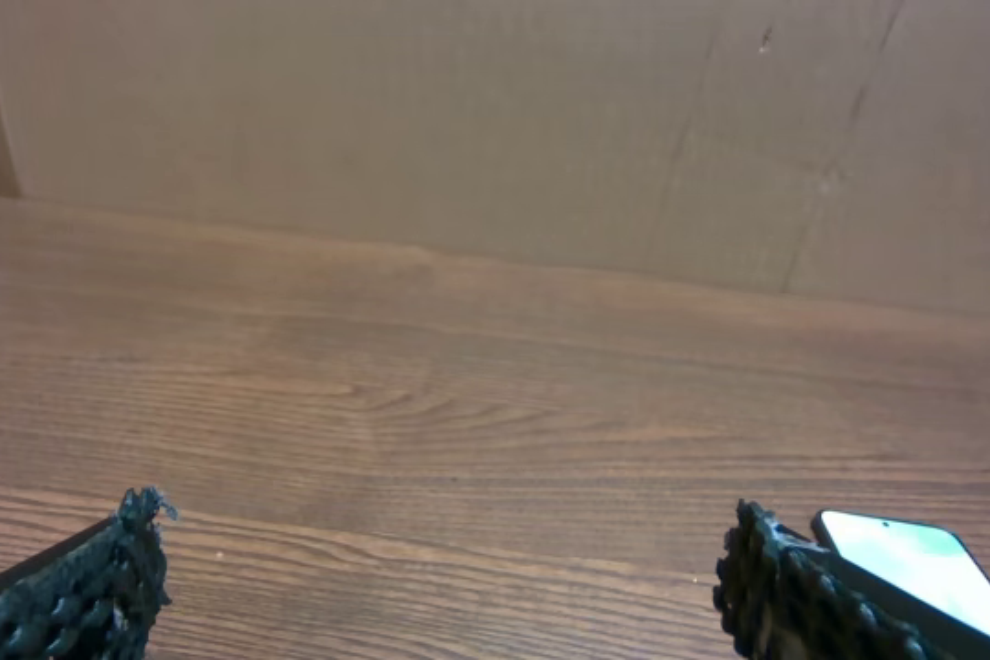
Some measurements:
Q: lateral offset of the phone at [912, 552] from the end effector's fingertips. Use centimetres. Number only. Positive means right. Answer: 24.6
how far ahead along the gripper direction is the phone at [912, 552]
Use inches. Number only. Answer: 6.3
